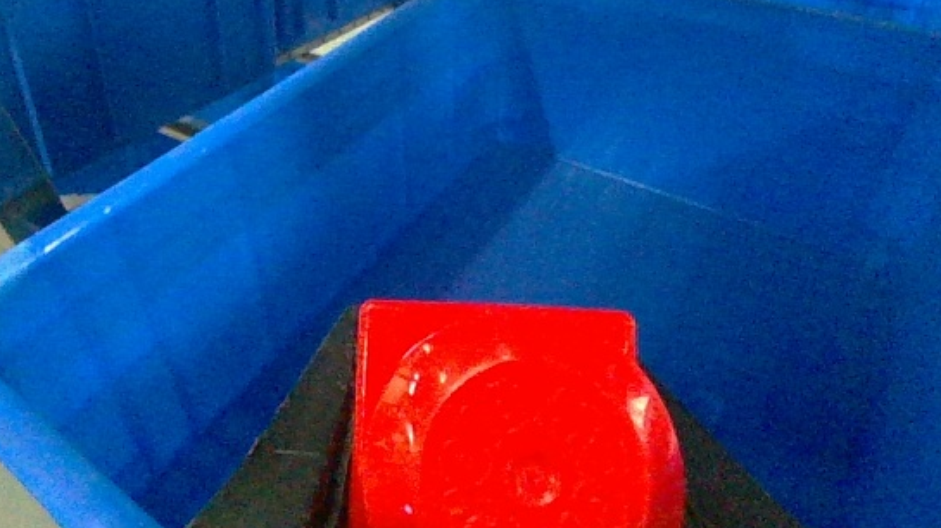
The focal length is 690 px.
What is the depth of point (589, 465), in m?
0.06
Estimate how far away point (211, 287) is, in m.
0.34
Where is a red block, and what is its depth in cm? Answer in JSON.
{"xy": [515, 440], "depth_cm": 6.4}
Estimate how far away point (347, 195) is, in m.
0.42
